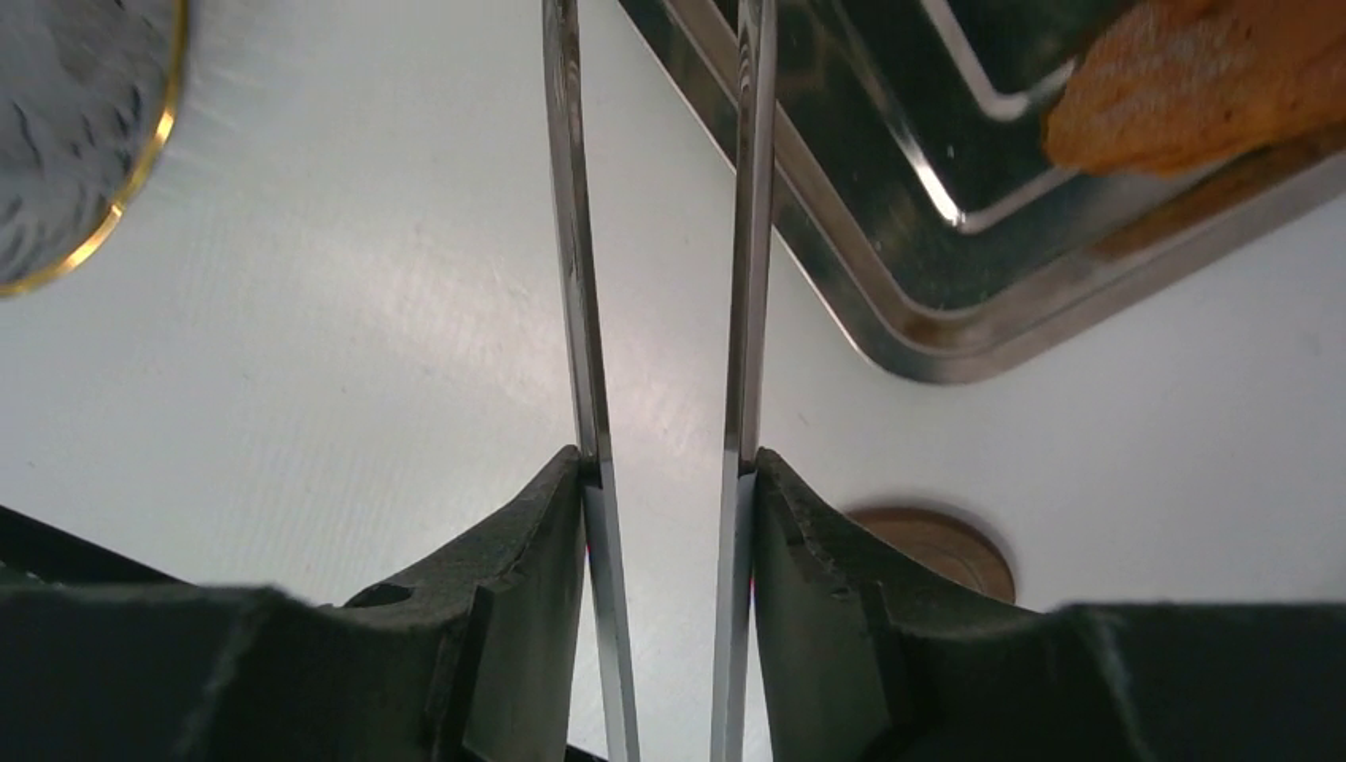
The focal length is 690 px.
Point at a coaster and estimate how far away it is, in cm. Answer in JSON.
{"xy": [938, 540], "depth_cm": 24.5}
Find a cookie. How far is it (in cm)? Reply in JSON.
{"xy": [1189, 80], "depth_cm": 16.4}
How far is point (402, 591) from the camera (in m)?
0.074
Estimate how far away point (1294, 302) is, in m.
0.201
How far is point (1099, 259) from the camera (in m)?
0.198
